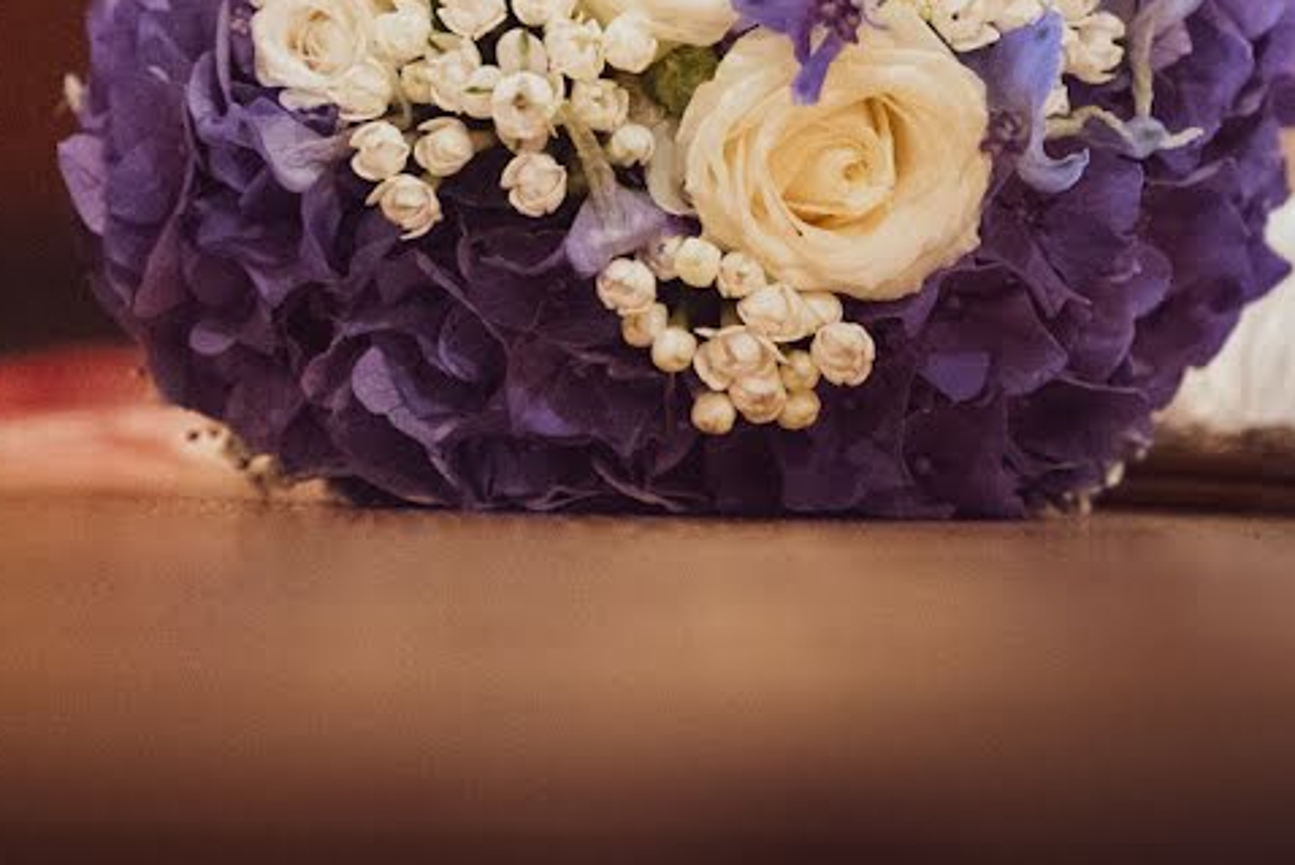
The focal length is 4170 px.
> How far is it from the white berry cluster @ (x=499, y=93) over to the round floral arrangement @ (x=700, y=25)? Write numbers in words.
four centimetres
